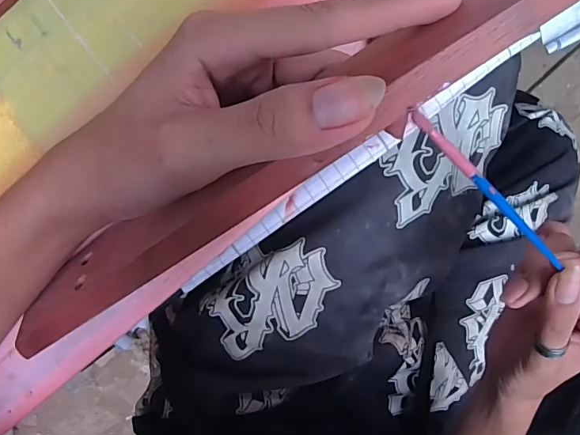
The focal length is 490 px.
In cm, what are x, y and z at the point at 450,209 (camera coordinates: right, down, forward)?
(12.2, -0.5, 35.7)

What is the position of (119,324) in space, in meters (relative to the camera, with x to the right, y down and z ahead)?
(-0.092, 0.059, 0.249)

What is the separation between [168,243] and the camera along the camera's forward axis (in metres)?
0.17

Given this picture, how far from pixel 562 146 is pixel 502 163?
0.278 ft

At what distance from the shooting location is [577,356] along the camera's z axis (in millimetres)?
237

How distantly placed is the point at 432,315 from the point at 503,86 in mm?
231

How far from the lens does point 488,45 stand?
139 millimetres

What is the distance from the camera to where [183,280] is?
0.831ft

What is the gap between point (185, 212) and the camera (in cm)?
17.2

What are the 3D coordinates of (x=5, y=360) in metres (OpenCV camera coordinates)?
(-0.165, 0.087, 0.240)

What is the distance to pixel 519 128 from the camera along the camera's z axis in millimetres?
520

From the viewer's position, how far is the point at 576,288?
0.21m

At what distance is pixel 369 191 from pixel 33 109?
0.22 m

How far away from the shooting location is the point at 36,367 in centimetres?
24.4

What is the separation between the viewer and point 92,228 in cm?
19.1
